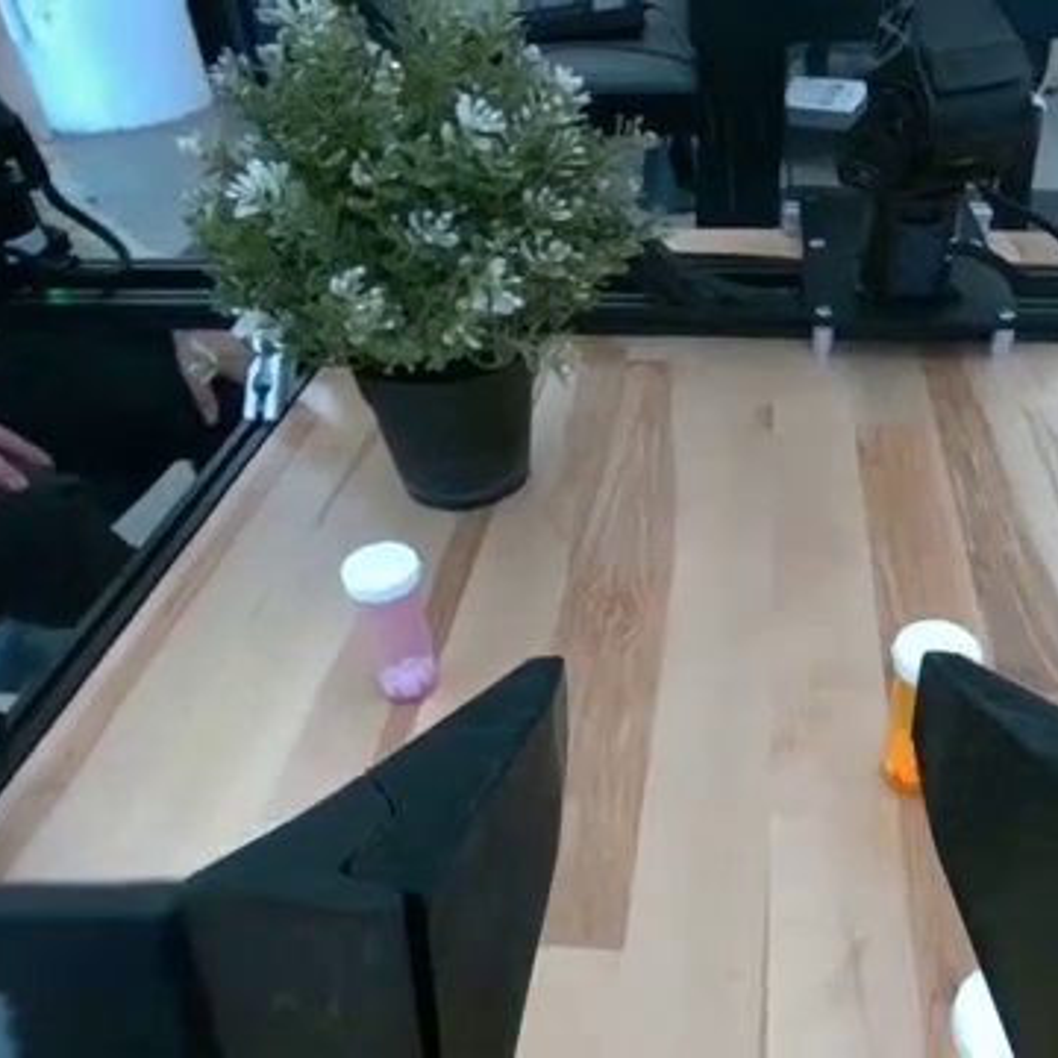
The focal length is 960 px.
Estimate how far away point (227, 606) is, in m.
0.42
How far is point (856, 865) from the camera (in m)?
0.31
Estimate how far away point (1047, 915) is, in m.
0.08
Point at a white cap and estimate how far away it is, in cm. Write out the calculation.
Pixel: (380, 568)
Endpoints: (342, 573), (418, 573)
Apparent span = 418 − 342 = 76 px
Real span ≈ 2.7 cm
Depth = focal length × real span / apparent span = 960 × 2.7 / 76 = 34.1 cm
